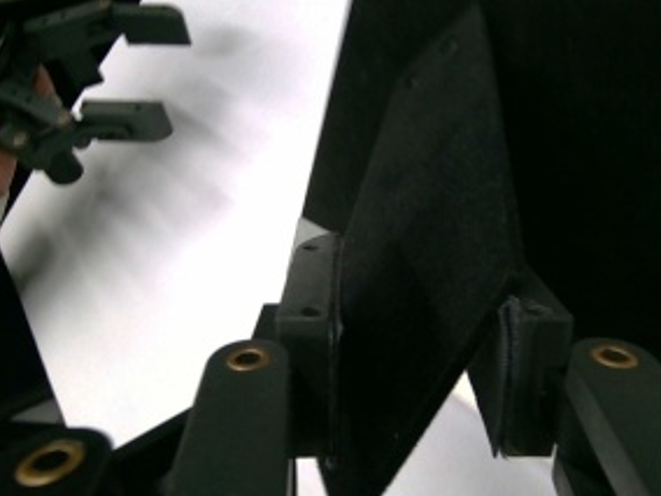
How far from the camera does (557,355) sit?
68 mm

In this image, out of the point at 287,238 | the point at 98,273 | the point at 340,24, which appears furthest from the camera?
the point at 98,273

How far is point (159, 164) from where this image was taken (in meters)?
0.34

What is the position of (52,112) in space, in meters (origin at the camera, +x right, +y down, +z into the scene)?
(-0.136, -0.066, 0.254)

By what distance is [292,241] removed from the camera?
0.25 meters

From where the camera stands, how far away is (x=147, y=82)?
1.283ft

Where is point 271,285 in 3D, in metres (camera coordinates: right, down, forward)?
(-0.028, 0.018, 0.245)

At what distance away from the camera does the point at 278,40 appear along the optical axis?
30.7cm

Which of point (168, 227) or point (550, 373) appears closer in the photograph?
point (550, 373)

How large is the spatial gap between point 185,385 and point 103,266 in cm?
12.6

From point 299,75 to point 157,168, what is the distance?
12.2 centimetres

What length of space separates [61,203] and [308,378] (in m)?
0.40

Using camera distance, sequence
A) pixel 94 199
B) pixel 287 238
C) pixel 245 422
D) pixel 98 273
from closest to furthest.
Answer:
pixel 245 422
pixel 287 238
pixel 98 273
pixel 94 199

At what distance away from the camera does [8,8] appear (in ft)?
0.93

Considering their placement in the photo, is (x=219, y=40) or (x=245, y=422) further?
(x=219, y=40)

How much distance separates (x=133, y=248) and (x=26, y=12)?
14.4 centimetres

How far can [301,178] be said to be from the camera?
0.26 metres

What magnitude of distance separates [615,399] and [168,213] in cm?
29.5

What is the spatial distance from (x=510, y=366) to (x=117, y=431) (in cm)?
26.4

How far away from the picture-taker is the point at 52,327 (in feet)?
1.17

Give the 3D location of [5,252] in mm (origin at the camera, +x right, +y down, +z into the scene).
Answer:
(-275, 4, 443)

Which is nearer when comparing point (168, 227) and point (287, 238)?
point (287, 238)

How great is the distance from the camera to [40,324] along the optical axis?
36.8cm
